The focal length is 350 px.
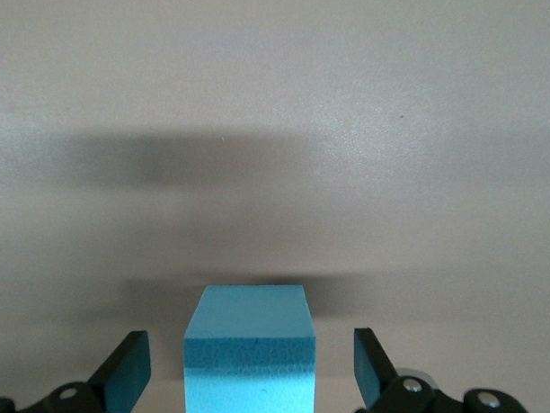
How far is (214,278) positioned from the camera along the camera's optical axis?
0.690ft

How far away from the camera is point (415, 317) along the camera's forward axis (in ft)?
0.712

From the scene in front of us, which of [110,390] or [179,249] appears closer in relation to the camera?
[110,390]

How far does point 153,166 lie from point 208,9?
0.091m

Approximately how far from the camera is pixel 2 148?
0.195m

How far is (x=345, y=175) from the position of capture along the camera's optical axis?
202mm

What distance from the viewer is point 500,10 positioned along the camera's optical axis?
0.619ft

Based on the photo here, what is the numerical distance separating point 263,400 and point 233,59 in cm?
17.3

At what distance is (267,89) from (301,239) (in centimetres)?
8.8

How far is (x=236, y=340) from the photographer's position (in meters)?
0.153

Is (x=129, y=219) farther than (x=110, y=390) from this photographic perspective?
Yes

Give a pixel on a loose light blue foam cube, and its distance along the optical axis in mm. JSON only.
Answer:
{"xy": [247, 354], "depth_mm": 154}

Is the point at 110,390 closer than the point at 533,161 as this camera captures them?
Yes

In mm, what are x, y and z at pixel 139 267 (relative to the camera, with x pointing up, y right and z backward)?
(-37, -81, -208)

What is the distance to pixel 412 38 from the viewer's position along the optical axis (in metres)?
0.190

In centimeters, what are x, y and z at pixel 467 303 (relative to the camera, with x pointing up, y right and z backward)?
(-6.1, 12.1, -21.6)

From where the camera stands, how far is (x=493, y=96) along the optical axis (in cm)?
19.6

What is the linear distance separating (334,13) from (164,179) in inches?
5.19
